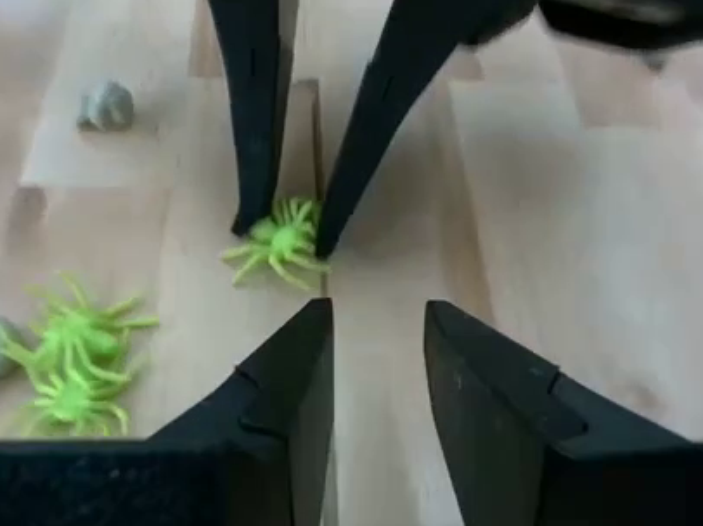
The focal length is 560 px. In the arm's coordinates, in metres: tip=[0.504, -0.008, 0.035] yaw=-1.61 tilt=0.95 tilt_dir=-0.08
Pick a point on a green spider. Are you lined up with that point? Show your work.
Green spider: pixel (281, 236)
Where the gripper would land if lowered straight down: (364, 379)
Offset right in the picture ≈ -0.022 m
Offset up in the picture ≈ 0.035 m
Picture right, in the arm's axes = (cos(yaw), sin(yaw)) = (cos(-1.61), sin(-1.61)) = (-0.039, -0.999)
Picture up, in the arm's axes = (-sin(yaw), cos(yaw)) = (0.999, -0.039)
Move = offset right · picture right + offset up · picture up = -0.022 · (-0.039, -0.999) + 0.035 · (0.999, -0.039) = (0.036, 0.021) m
Target = tip + move = (0.504, -0.008) + (0.036, 0.021) = (0.540, 0.013) m
Length of the move = √(0.036² + 0.021²) = 0.042 m
Lined up (within 0.02 m)? 0.042 ≥ 0.02, so no
